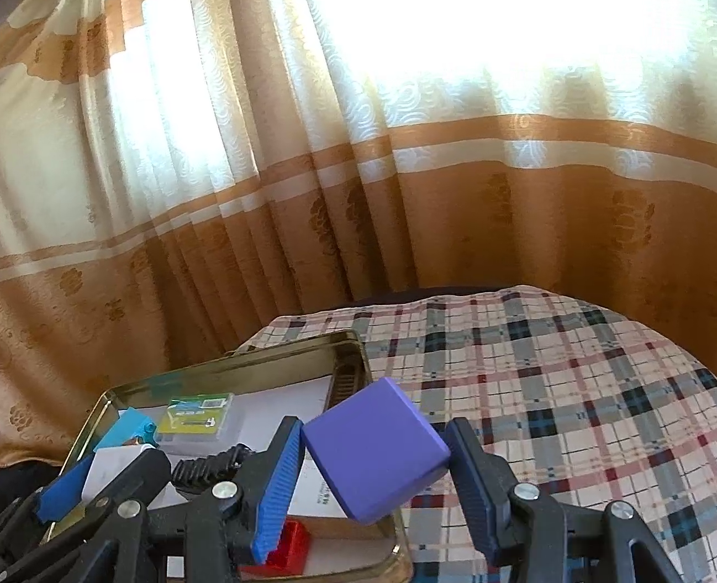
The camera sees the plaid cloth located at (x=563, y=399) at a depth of 8.4 inches.
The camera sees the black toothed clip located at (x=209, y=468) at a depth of 7.0 inches.
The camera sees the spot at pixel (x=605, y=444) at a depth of 6.6 inches.
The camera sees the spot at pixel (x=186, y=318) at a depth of 45.8 inches.
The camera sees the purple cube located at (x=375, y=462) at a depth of 3.8 inches.
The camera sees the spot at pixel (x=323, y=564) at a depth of 5.7 inches.
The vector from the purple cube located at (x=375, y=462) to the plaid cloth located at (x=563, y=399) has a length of 7.6 inches.
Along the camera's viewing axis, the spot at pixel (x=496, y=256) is 18.7 inches out.
